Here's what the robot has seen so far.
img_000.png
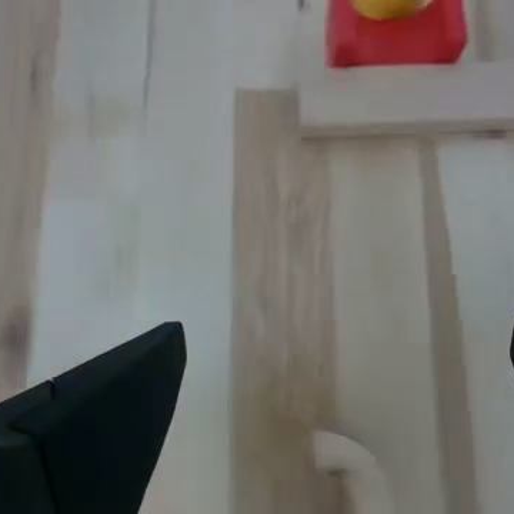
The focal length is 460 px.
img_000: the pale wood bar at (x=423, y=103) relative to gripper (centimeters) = right: 4.6, up: 5.1, forward: 13.7
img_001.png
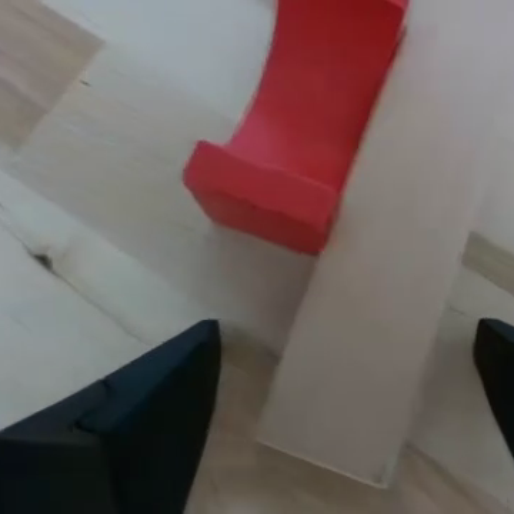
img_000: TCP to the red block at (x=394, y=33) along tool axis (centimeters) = 14.4
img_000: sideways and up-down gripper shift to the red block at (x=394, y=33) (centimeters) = right: 3.1, up: 8.3
